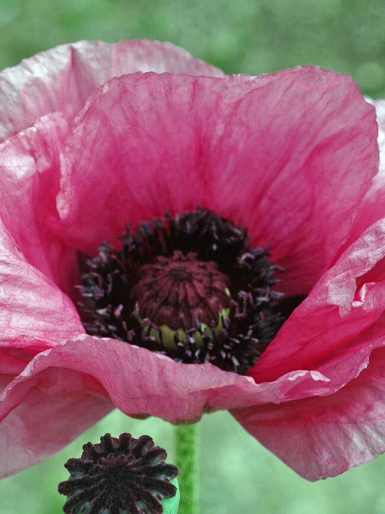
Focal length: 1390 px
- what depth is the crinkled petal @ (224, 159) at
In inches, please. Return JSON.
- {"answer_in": 13.7}
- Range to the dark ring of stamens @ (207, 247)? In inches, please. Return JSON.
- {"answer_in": 14.5}
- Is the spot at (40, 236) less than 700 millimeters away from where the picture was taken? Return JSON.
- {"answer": true}
